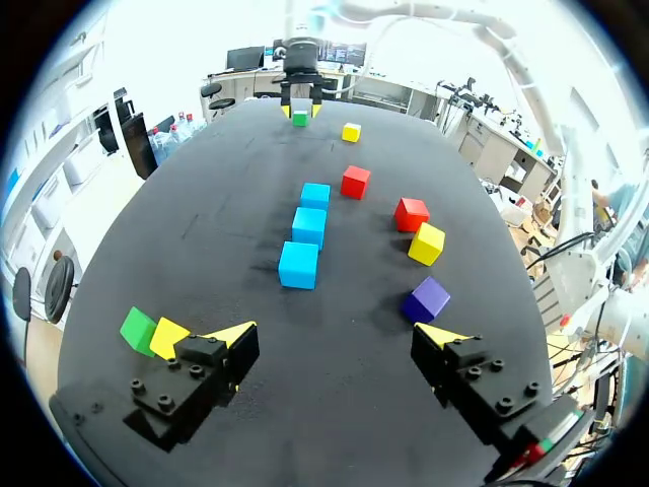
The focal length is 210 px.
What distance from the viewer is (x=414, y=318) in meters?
0.177

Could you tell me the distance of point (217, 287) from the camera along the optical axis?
179 mm

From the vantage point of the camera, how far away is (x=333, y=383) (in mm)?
143

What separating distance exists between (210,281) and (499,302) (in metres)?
0.330

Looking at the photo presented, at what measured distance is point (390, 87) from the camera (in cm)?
208.7

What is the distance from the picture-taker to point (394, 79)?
184.1 centimetres

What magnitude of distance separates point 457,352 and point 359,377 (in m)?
0.111

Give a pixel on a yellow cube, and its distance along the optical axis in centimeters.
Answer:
[169, 338], 11.4 centimeters

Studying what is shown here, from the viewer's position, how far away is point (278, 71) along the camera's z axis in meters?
1.684

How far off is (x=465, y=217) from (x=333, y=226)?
221 mm

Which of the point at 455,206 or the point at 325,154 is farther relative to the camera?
the point at 325,154

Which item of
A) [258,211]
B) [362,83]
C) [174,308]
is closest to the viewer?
[174,308]

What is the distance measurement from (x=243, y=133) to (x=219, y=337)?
0.451 metres

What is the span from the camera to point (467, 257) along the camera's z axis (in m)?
0.242

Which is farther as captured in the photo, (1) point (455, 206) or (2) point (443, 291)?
(1) point (455, 206)

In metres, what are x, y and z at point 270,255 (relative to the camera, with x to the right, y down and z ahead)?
(-0.065, 0.007, 0.210)

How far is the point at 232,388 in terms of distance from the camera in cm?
7.0

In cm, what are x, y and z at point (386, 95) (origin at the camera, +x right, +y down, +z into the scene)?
(67.7, -196.4, 218.6)

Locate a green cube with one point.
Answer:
(137, 329)
